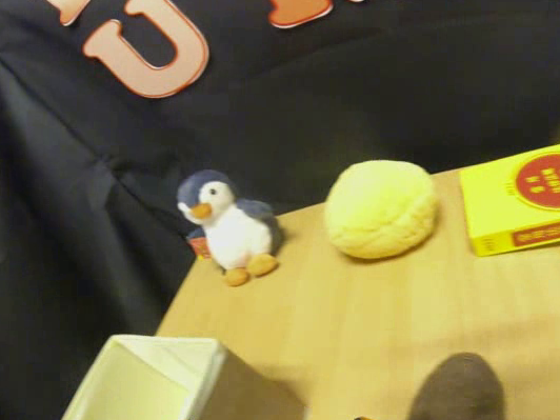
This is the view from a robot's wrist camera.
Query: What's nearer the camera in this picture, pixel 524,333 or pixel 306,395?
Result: pixel 524,333
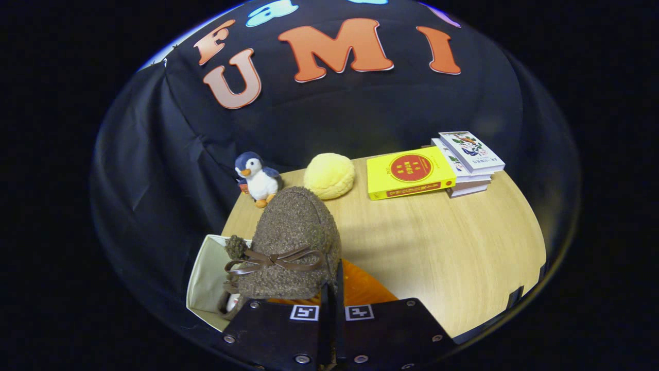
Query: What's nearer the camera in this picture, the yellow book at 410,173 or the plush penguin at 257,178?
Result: the yellow book
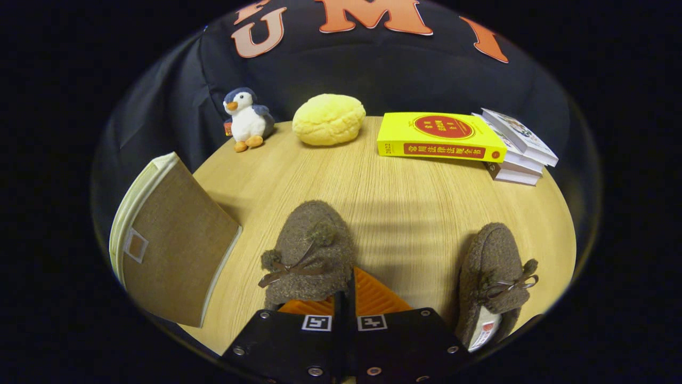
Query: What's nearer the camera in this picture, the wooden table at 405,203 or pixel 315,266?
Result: pixel 315,266
